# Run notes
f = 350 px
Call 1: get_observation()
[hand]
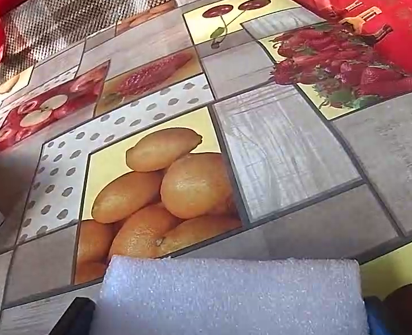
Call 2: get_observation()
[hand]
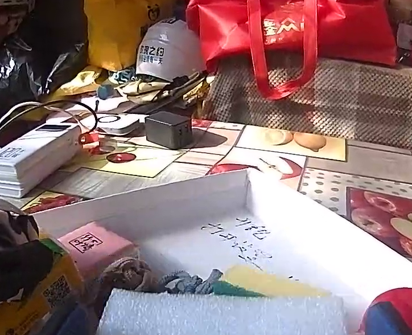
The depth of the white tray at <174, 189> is 288 millimeters.
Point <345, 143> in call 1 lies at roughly 169 millimeters from the camera.
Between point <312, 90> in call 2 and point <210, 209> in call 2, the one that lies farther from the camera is point <312, 90> in call 2.
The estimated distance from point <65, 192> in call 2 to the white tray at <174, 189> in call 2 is 147 millimeters.
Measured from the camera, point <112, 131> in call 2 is 532 millimeters away.
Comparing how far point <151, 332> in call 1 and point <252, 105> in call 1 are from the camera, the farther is point <252, 105> in call 1.
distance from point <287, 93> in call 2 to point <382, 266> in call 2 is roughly 468 millimeters
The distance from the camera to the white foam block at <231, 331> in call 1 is 96 millimeters.
